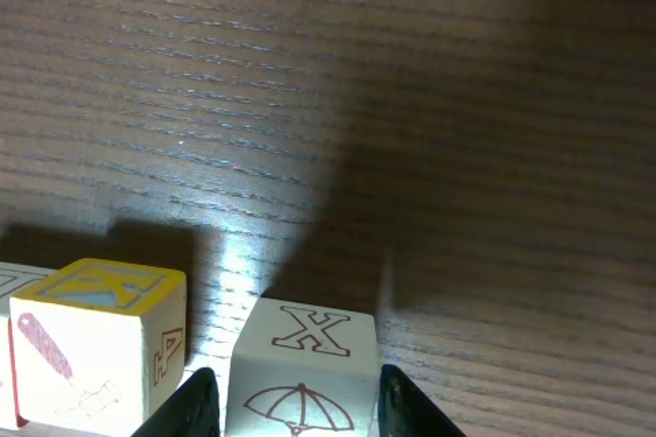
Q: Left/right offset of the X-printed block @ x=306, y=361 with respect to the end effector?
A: 3 mm to the right
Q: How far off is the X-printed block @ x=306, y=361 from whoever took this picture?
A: 86 mm
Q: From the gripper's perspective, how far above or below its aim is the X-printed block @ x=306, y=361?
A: 14 mm up
